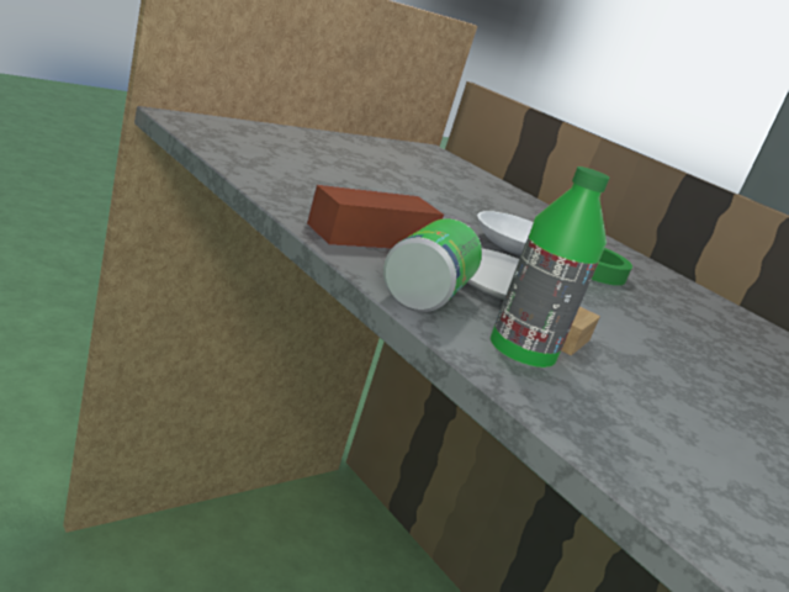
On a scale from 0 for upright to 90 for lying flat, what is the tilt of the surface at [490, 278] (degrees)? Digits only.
89
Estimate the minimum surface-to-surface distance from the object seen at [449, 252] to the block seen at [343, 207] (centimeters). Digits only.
6.0
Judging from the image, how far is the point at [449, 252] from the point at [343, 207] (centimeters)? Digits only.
16.7
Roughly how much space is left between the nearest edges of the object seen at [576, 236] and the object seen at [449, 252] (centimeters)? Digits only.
4.5
